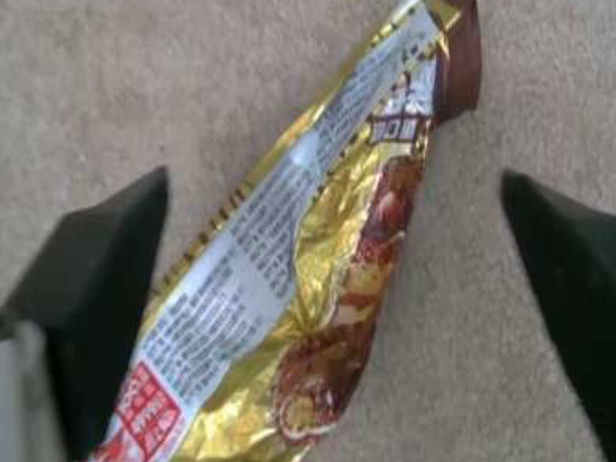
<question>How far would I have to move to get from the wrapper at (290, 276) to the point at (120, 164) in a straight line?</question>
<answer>82 mm.</answer>
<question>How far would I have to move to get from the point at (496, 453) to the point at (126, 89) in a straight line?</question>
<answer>186 mm.</answer>
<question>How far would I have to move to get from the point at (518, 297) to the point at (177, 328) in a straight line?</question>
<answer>133 mm.</answer>
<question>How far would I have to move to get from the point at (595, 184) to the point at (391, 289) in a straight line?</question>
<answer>91 mm.</answer>
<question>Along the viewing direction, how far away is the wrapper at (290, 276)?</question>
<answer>190 mm.</answer>
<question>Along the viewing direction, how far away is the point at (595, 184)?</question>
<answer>214 mm.</answer>
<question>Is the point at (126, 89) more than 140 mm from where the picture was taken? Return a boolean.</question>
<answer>True</answer>
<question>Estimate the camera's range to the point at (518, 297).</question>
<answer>209 mm.</answer>
